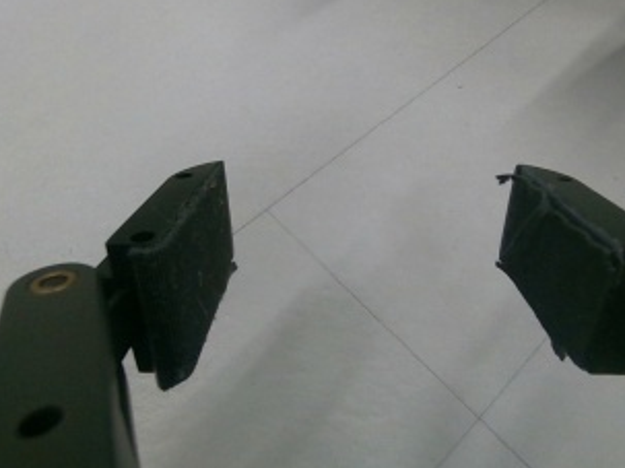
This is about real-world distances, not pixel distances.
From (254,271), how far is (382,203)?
0.05 metres

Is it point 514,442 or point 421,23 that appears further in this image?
point 421,23

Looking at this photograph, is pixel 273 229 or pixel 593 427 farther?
pixel 273 229

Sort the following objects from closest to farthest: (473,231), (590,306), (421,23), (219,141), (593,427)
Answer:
(590,306) → (593,427) → (473,231) → (219,141) → (421,23)

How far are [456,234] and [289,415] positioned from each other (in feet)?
0.26

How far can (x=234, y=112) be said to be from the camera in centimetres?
18.1

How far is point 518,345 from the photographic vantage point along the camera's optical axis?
130mm

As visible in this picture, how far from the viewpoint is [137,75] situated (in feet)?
0.64

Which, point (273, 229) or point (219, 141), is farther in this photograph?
point (219, 141)

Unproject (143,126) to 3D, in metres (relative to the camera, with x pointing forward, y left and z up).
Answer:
(0.180, 0.066, 0.042)

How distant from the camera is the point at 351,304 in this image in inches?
5.50

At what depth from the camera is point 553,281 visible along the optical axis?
3.46 inches

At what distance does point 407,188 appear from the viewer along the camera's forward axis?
159 millimetres

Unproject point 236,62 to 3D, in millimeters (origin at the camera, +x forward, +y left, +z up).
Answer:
(194, 32, 73)

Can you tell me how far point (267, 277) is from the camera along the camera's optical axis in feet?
0.48

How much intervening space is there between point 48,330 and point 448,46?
0.607 feet

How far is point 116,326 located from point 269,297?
0.07 metres

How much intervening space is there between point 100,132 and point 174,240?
0.391 ft

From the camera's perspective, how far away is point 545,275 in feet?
0.30

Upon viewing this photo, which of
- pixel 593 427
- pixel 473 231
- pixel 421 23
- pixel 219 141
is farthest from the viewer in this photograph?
pixel 421 23

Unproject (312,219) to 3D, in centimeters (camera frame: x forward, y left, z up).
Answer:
(15.5, 0.0, 0.5)

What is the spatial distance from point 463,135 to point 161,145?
11.5cm

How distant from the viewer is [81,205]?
16.3cm
